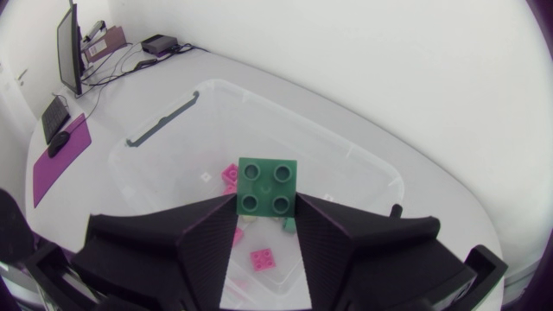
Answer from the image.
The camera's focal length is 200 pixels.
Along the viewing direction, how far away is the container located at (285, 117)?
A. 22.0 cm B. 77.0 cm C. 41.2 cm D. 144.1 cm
A. 22.0 cm
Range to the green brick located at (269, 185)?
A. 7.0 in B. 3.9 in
B. 3.9 in
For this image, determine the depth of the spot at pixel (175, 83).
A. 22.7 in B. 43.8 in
A. 22.7 in
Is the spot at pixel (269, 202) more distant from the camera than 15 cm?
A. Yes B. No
B. No
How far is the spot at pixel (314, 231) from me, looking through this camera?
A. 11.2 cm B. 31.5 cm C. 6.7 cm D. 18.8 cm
C. 6.7 cm
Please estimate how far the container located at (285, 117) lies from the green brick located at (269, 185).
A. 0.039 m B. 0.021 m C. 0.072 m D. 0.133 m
D. 0.133 m
